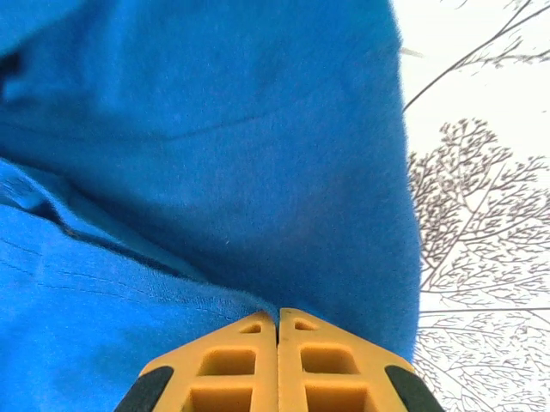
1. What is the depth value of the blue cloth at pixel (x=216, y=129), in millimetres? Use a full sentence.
In camera coordinates, the blue cloth at pixel (x=216, y=129) has a depth of 95 millimetres.
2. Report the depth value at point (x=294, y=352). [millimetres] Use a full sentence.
The depth of point (x=294, y=352) is 69 millimetres.
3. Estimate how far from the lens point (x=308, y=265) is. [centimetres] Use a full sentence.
The range from the camera to point (x=308, y=265) is 10.1 centimetres.
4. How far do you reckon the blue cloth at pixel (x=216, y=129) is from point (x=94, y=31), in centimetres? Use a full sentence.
The actual distance between the blue cloth at pixel (x=216, y=129) and point (x=94, y=31) is close to 4.1 centimetres.
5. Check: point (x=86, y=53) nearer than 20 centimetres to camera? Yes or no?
yes
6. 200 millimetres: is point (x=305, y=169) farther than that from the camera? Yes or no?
no
